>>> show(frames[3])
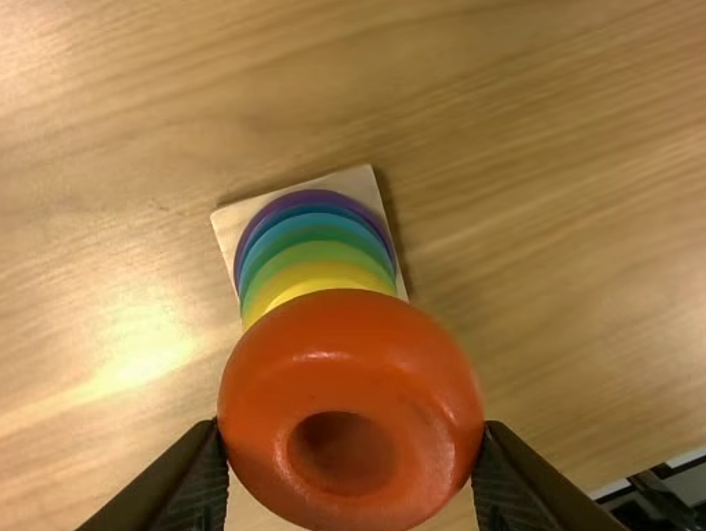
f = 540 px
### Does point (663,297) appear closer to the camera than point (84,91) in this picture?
no

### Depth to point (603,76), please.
29.3 cm

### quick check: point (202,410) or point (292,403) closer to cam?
point (292,403)

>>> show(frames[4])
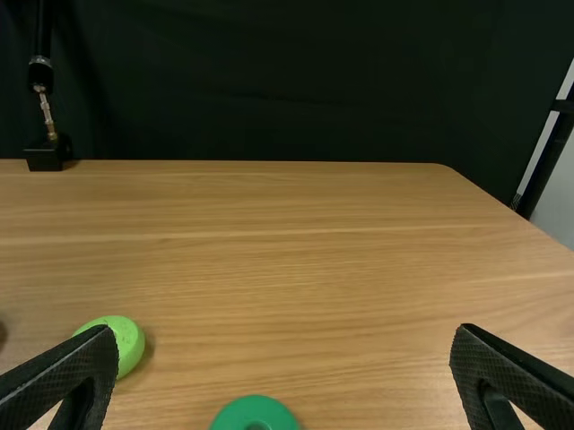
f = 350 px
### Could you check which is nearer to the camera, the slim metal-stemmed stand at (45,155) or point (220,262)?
point (220,262)

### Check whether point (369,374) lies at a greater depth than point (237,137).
no

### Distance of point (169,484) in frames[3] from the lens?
6.7 cm

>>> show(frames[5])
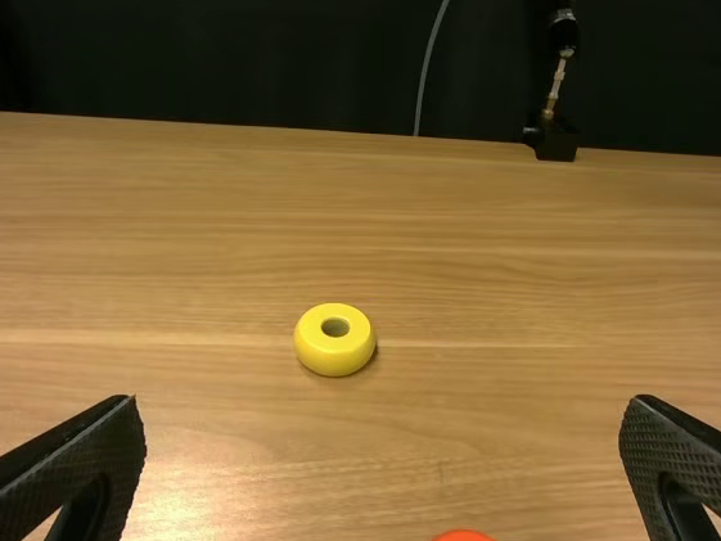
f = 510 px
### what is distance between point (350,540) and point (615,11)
69.4 cm

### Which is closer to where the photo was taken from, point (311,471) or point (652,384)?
point (311,471)

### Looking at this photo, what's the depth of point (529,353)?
32.0 cm

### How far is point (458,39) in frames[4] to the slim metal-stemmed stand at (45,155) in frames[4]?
74.8 cm

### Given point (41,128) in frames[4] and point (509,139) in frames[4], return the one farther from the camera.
point (509,139) in frames[4]

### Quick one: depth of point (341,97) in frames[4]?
68.3 cm

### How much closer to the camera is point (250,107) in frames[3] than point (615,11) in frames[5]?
35.2 cm

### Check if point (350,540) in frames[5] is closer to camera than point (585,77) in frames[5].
yes

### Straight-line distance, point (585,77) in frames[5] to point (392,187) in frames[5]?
38.0 cm

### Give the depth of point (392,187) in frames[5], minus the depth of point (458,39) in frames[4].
-16.5 cm

